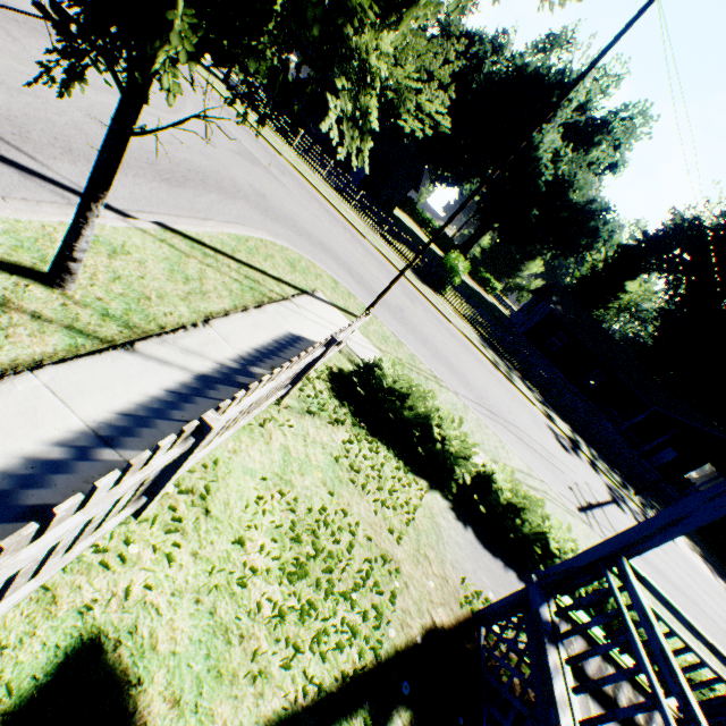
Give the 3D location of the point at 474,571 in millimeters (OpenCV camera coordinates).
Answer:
(1729, 3221, 5617)

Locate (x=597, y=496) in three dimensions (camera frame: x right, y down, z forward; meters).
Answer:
(9.45, 5.38, 14.64)

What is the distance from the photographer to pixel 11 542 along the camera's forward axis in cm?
142

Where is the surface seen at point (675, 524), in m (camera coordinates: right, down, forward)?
(3.26, 1.69, 3.79)

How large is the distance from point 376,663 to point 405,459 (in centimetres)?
325

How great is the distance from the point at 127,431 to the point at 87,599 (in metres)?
1.33

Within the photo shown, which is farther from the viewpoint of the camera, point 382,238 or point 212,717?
point 382,238

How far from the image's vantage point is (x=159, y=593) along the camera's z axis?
108 inches

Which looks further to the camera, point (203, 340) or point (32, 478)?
point (203, 340)

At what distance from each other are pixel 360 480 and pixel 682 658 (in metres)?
7.28

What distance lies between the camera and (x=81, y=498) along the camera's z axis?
5.48 ft

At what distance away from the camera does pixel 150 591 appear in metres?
2.71

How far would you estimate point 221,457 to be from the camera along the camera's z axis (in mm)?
3924

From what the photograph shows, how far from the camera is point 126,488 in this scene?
202cm

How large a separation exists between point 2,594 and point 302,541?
7.72ft

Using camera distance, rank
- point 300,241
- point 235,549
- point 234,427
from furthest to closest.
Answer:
point 300,241, point 234,427, point 235,549

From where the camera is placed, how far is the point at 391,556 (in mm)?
4633

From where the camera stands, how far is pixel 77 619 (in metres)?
2.35

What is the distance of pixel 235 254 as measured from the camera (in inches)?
285

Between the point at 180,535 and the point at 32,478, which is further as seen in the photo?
the point at 180,535

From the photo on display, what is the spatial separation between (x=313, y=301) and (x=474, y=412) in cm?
589

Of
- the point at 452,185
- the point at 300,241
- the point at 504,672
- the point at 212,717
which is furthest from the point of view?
the point at 452,185

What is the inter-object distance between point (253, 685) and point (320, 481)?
2.16 meters
